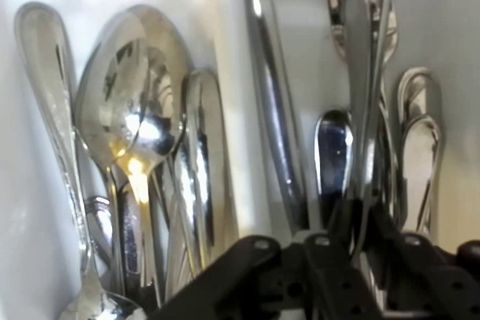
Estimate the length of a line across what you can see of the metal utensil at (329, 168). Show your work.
True span: about 1.4 cm
Edge pixels: (315, 168), (349, 168)
Apparent span = 349 - 315 = 34 px
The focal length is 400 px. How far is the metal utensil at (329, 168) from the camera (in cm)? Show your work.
Depth = focal length * true span / apparent span = 400 * 1.4 / 34 = 16.5 cm
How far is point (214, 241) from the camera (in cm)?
17.2
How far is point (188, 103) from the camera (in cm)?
15.8
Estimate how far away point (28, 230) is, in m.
0.16
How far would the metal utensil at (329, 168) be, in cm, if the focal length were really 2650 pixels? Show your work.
Depth = focal length * true span / apparent span = 2650 * 1.4 / 34 = 109.1 cm
